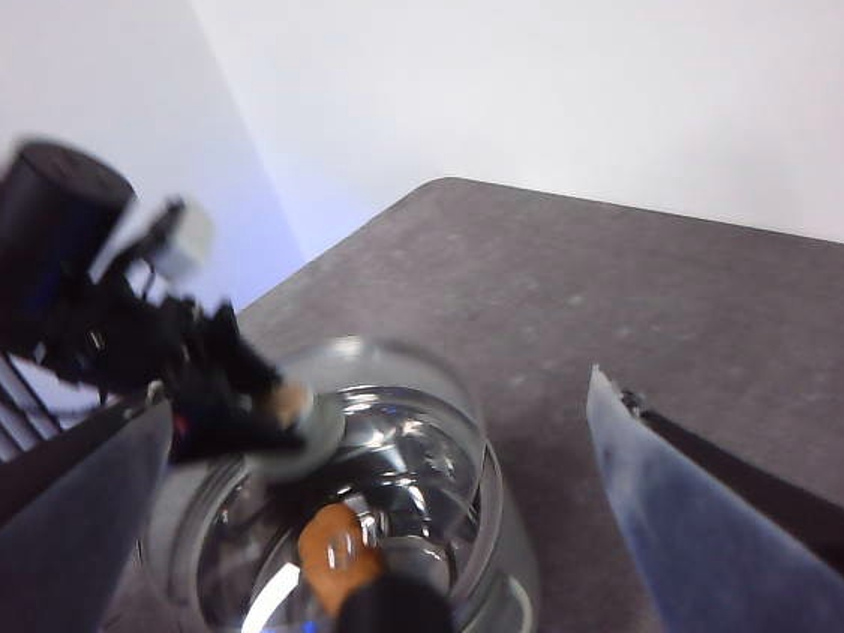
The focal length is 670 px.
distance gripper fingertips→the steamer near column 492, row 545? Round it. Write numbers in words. thirty centimetres
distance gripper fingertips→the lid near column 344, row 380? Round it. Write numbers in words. forty-one centimetres
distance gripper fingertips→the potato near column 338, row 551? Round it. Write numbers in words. thirty-eight centimetres
